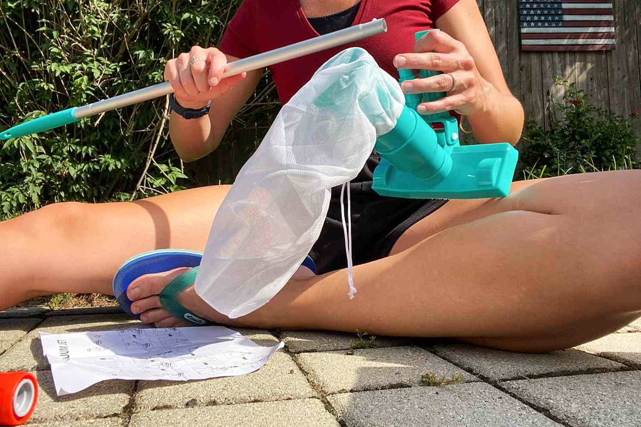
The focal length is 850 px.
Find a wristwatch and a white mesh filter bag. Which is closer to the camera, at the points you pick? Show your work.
Wristwatch: pixel (188, 111), depth ~ 117.2 cm
White mesh filter bag: pixel (295, 180), depth ~ 83.4 cm
Compare the depths: 83.4 < 117.2
Closer to the camera: white mesh filter bag
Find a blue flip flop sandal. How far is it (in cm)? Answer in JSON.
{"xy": [173, 287], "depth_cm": 106.5}
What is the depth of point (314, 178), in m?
0.835
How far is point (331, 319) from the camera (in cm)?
102.2
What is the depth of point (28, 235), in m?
1.121
